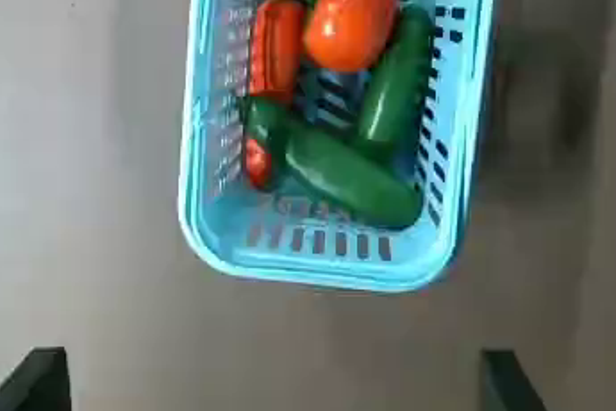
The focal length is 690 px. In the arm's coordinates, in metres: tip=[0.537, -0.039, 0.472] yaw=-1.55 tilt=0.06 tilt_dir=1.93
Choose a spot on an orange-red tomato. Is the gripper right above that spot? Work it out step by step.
Orange-red tomato: pixel (352, 20)
Spot straight below the gripper: (336, 104)
Gap right in the picture ≈ 0.016 m
Gap up in the picture ≈ 0.075 m
Picture right, in the arm's axes = (cos(yaw), sin(yaw)) = (cos(-1.55), sin(-1.55)) = (0.021, -1.000)
Picture up, in the arm's axes = (-sin(yaw), cos(yaw)) = (1.000, 0.021)
Move = gap right × picture right + gap up × picture up = 0.016 × (0.021, -1.000) + 0.075 × (1.000, 0.021) = (0.075, -0.014) m
Goal = tip + move = (0.537, -0.039) + (0.075, -0.014) = (0.612, -0.053) m
Length of the move = √(0.075² + (-0.014)²) = 0.076 m
Lined up (within 0.02 m)? 0.076 ≥ 0.02, so no
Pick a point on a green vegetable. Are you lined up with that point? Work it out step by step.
Green vegetable: pixel (391, 102)
Spot straight below the gripper: (336, 104)
Gap right in the picture ≈ 0.047 m
Gap up in the picture ≈ 0.007 m
Picture right, in the arm's axes = (cos(yaw), sin(yaw)) = (cos(-1.55), sin(-1.55)) = (0.021, -1.000)
Picture up, in the arm's axes = (-sin(yaw), cos(yaw)) = (1.000, 0.021)
Move = gap right × picture right + gap up × picture up = 0.047 × (0.021, -1.000) + 0.007 × (1.000, 0.021) = (0.008, -0.047) m
Goal = tip + move = (0.537, -0.039) + (0.008, -0.047) = (0.545, -0.086) m
Length of the move = √(0.008² + (-0.047)²) = 0.048 m
Lined up (within 0.02 m)? 0.048 ≥ 0.02, so no
